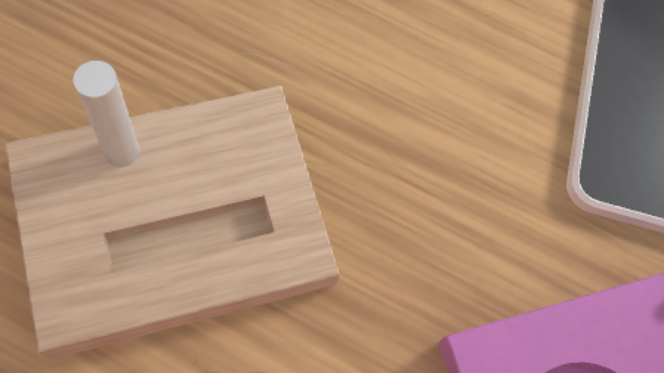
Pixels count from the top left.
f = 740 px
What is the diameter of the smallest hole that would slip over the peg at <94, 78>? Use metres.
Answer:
0.01 metres
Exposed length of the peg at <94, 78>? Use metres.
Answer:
0.05 metres
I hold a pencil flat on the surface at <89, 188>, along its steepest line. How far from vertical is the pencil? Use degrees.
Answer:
90 deg
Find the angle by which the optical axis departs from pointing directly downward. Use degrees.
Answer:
24 deg
